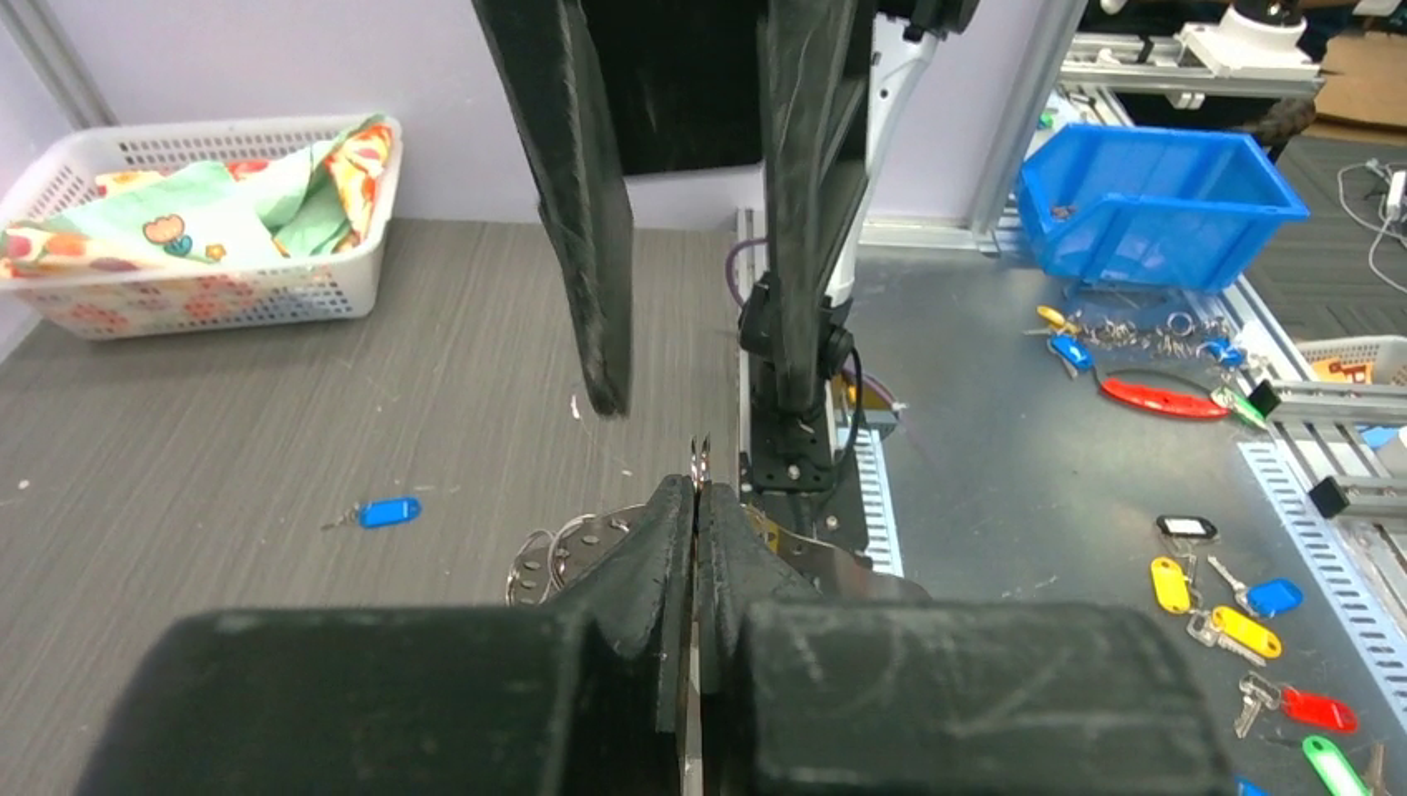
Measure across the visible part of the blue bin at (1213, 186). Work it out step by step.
Actual size ≈ 18.4 cm
Opposite edges: (1157, 286), (1167, 130)
Size in the image = √((1167 − 1157)² + (286 − 130)²) = 156 px
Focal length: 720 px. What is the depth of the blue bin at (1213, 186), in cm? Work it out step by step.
Depth = focal length × actual size ÷ size in the image = 720 × 18.4 ÷ 156 = 84.9 cm
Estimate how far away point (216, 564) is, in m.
0.55
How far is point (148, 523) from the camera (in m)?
0.57
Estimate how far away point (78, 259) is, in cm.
59.2
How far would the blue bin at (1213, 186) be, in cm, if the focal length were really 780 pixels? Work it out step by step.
Depth = focal length × actual size ÷ size in the image = 780 × 18.4 ÷ 156 = 92.0 cm
